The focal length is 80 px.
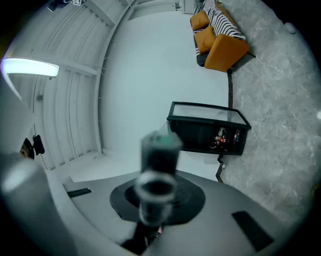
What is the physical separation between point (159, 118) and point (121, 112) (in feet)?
2.550

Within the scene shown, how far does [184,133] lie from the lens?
111.4cm

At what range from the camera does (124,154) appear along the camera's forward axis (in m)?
1.502

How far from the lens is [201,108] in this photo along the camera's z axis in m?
1.051

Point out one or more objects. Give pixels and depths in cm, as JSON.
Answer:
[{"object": "fridge", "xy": [208, 131], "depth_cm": 102.0}]

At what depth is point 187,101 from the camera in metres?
1.099

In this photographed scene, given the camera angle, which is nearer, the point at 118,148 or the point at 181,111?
the point at 181,111

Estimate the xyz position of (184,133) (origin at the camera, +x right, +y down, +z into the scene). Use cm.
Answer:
(35.4, 6.9, 111.7)

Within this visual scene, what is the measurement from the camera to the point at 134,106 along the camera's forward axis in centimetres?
128.5

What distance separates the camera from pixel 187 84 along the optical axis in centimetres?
104.7

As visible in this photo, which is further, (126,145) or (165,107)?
(126,145)

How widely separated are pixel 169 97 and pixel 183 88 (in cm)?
25.8

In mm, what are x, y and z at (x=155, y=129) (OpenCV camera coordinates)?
(-80, 9, 1274)

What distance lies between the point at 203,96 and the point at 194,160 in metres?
1.093

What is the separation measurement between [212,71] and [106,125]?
2.336 m

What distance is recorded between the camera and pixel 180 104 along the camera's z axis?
0.998 meters

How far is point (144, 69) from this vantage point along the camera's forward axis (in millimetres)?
1131

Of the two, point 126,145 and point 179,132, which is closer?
point 179,132
